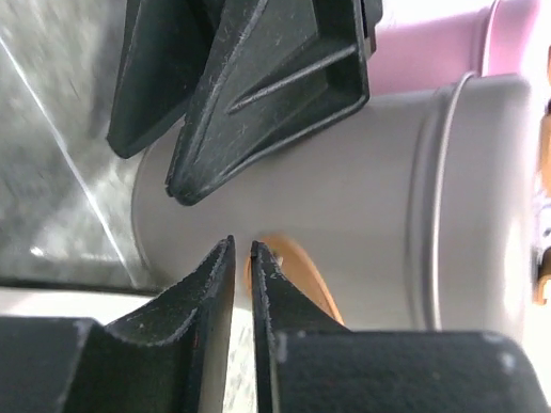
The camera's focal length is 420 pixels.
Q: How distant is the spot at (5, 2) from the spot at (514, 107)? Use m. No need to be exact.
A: 0.18 m.
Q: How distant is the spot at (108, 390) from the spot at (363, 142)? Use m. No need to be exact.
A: 0.12 m.
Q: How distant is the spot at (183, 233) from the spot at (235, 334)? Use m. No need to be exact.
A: 0.11 m.
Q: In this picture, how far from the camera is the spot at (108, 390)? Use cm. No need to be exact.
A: 5 cm.
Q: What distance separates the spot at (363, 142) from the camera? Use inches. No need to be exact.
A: 6 in.
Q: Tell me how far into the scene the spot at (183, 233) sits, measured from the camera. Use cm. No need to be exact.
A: 19 cm.
